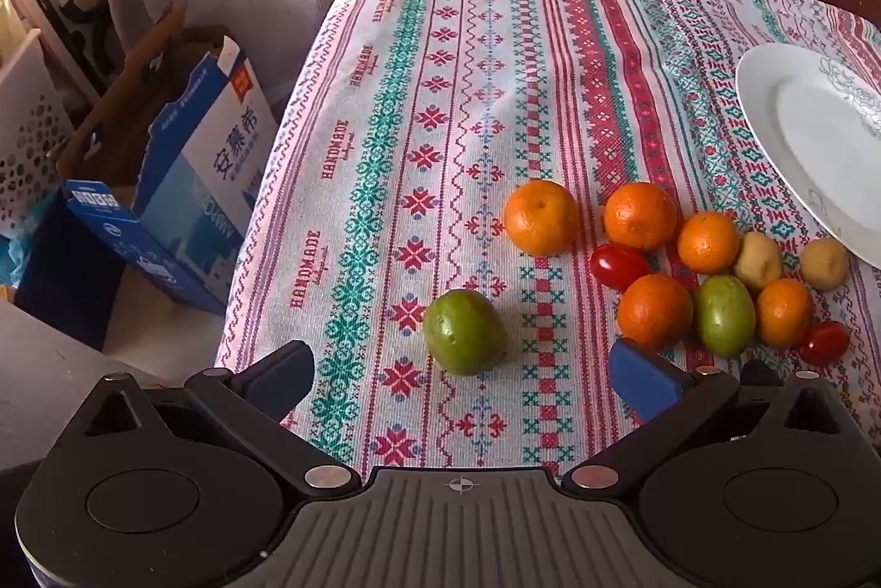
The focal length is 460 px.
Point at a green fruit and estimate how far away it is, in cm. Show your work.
Location: (463, 331)
Opposite edges: (444, 293), (482, 370)
Span in pixels = √((482 - 444)² + (370 - 293)²) = 86 px
True span ≈ 3.2 cm
Distance from the camera = focal length · true span / span in pixels = 460 · 3.2 / 86 = 17.1 cm
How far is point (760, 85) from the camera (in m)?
0.25
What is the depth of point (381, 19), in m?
0.30
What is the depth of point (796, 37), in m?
0.31
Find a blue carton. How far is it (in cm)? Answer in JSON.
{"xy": [161, 169], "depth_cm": 35.6}
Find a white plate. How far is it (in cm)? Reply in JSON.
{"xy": [833, 138], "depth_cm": 23.8}
